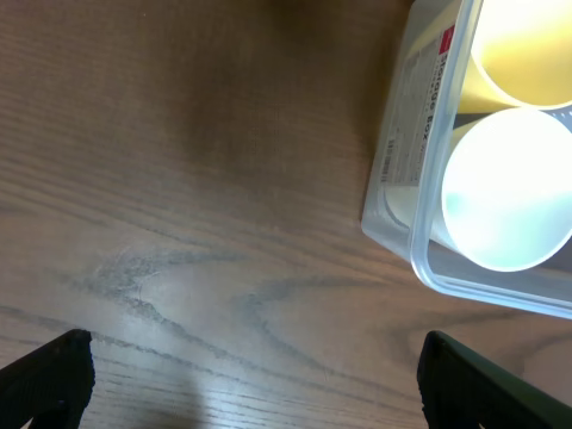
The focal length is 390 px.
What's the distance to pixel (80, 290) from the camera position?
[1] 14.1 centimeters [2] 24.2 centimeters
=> [2] 24.2 centimeters
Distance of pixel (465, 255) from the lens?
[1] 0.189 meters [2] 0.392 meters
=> [1] 0.189 meters
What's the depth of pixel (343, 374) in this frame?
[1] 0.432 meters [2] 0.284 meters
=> [2] 0.284 meters
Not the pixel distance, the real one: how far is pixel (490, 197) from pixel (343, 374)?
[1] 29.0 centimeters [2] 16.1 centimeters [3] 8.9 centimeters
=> [2] 16.1 centimeters
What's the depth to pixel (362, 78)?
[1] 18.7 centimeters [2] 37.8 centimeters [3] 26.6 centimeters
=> [3] 26.6 centimeters
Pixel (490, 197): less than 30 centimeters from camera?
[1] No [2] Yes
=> [2] Yes
